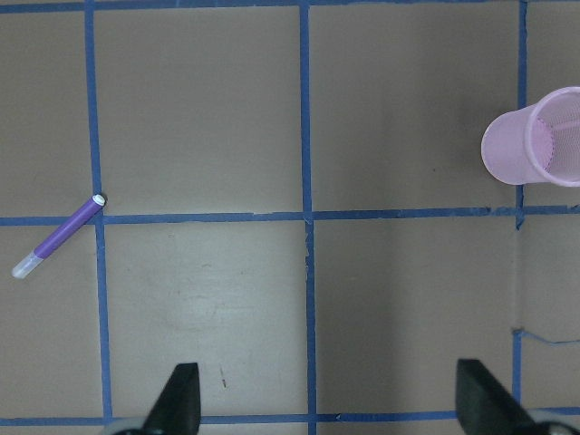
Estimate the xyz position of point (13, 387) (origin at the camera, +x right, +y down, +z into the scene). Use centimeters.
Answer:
(-33.0, 19.9, 49.4)

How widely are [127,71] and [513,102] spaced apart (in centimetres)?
43.5

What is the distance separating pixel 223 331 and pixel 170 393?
37.8 cm

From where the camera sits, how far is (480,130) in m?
0.474

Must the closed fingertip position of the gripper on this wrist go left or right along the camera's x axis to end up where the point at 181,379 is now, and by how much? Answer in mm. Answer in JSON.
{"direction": "left", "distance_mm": 47}

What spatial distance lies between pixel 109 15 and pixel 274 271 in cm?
34.1

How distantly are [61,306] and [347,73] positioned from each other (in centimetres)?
42.4

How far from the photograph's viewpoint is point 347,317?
488 mm

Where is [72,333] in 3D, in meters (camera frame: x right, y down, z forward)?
(-0.257, 0.133, 0.490)

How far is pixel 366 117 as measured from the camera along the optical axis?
47.4 centimetres

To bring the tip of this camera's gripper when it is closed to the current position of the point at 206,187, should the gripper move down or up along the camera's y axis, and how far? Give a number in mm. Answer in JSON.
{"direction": "up", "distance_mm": 94}

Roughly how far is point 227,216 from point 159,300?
126 mm

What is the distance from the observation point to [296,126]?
18.70 inches

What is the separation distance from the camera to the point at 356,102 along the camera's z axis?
0.473 m

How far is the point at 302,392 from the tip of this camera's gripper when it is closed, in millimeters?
365

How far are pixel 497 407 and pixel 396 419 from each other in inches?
16.81

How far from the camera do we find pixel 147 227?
1.581 feet

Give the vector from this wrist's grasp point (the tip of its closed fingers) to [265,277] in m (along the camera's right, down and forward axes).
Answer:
(-0.043, 0.010, 0.326)

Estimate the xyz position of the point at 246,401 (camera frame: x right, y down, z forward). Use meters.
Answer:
(-0.055, 0.214, 0.495)

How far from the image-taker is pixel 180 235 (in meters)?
0.483

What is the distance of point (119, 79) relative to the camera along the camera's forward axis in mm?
472

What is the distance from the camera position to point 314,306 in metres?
0.488
